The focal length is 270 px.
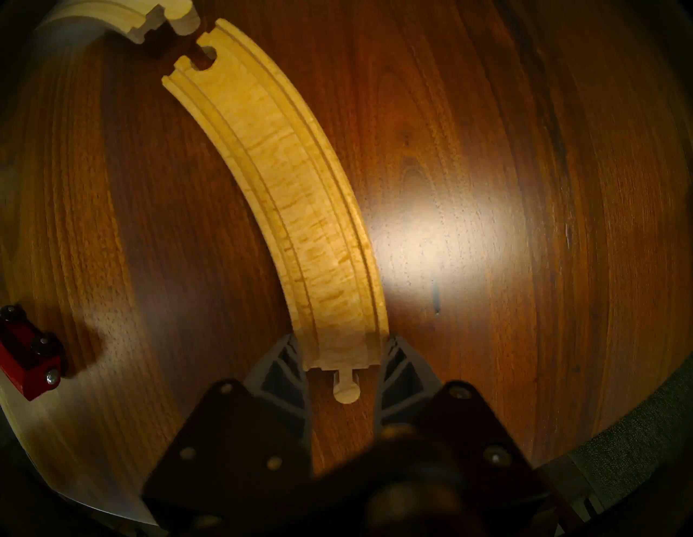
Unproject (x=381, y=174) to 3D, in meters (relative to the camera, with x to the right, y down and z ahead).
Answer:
(0.017, -0.040, 0.114)

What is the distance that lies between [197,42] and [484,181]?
14.3 centimetres

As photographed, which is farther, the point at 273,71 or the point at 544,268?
the point at 544,268

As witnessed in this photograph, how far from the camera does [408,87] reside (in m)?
0.109

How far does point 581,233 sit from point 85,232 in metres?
0.256

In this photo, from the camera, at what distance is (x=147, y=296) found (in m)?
0.119

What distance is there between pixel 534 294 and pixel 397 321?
7.1 centimetres

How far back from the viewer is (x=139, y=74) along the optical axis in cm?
10.6

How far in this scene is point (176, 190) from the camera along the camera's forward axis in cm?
11.3

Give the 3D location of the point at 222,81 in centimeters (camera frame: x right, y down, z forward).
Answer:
(-4.9, -7.6, 9.7)

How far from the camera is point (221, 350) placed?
0.122m

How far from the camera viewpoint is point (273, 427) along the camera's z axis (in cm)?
6.4

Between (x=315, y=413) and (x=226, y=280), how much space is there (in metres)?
0.078

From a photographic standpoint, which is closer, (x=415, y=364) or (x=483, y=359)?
(x=415, y=364)

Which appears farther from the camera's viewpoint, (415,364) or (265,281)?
(265,281)

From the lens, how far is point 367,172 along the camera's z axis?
0.113 m

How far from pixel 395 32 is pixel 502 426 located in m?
0.157

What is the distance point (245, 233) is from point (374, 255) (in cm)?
5.8

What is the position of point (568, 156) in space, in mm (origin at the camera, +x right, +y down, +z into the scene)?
(114, -55, 113)

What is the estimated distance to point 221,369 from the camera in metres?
0.123

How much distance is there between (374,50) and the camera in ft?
0.351
